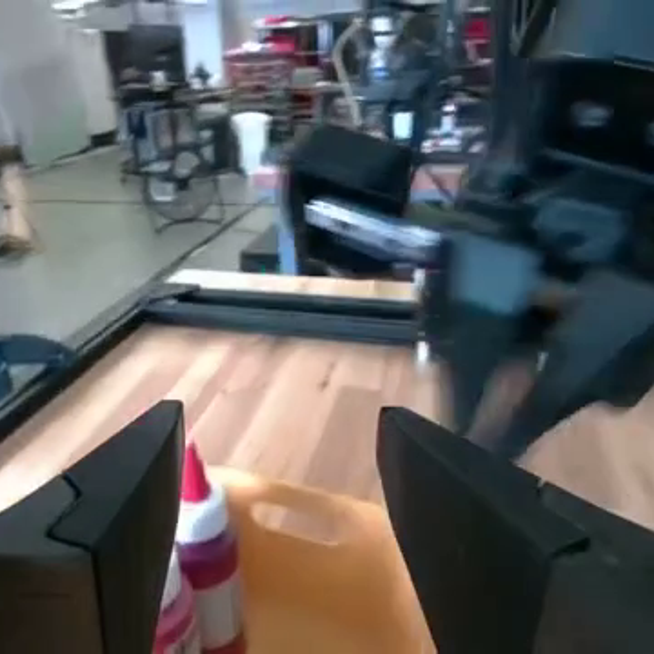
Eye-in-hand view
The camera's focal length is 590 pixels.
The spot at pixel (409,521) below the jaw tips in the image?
yes
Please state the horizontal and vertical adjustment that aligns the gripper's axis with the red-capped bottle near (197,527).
left by 0.029 m and down by 0.106 m
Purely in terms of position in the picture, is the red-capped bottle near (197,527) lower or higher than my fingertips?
lower
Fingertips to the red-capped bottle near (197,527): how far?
0.154 m
